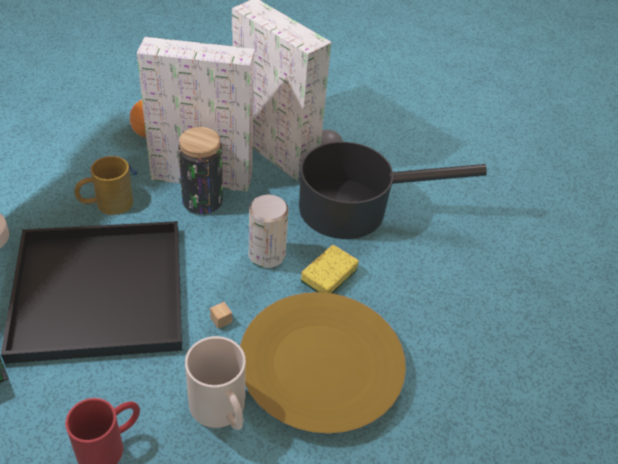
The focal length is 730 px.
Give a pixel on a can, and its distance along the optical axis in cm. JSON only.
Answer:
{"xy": [268, 231], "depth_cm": 121.3}

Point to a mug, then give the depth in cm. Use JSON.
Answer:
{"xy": [108, 191], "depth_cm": 130.4}

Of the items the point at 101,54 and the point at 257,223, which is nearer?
the point at 257,223

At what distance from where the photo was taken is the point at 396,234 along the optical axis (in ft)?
4.482

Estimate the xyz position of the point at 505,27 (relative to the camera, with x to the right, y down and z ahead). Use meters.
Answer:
(0.512, -0.534, 1.923)

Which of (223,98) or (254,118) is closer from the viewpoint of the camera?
(223,98)

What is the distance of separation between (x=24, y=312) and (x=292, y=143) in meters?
0.574

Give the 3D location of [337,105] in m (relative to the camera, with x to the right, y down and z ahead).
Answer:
(0.062, -0.283, 1.635)

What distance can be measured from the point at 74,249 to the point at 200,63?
0.396 meters

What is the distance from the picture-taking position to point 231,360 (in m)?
1.071

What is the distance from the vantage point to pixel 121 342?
115.0 cm

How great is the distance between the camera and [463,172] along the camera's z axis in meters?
1.327

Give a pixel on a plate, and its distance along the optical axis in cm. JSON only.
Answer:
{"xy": [323, 362], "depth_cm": 115.1}

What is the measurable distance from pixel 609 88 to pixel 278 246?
38.74 inches

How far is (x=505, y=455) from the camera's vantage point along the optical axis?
1.068 meters

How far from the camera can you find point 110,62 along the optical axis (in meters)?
1.695

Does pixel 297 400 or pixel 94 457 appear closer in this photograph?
pixel 94 457

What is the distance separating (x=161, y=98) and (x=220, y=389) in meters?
0.553

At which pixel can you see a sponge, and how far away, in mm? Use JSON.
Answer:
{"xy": [329, 271], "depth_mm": 1256}

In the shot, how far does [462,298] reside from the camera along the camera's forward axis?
1.269m

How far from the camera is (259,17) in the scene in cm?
131.1
